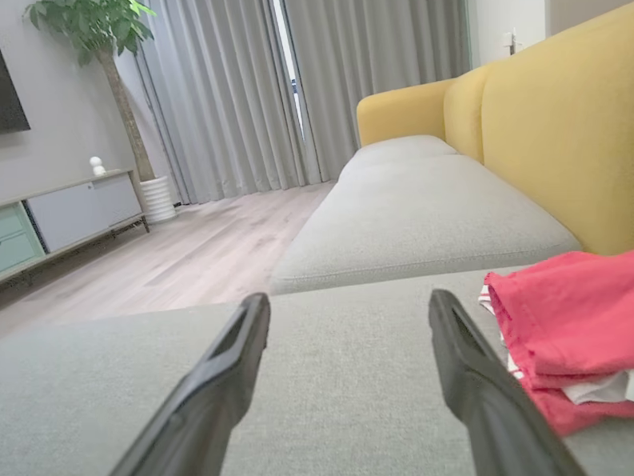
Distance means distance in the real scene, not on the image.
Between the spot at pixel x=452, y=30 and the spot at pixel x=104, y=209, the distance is 9.8ft.
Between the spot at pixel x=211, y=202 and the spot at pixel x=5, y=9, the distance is 6.7ft.
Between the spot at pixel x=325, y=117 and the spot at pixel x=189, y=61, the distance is 4.4ft.
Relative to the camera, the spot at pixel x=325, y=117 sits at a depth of 12.1ft.
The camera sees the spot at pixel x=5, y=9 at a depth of 8.7ft.
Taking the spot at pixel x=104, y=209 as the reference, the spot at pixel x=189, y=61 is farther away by 3.4ft.
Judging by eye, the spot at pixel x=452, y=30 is 10.8ft from the camera.
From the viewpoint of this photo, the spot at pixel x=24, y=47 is 9.0ft away.
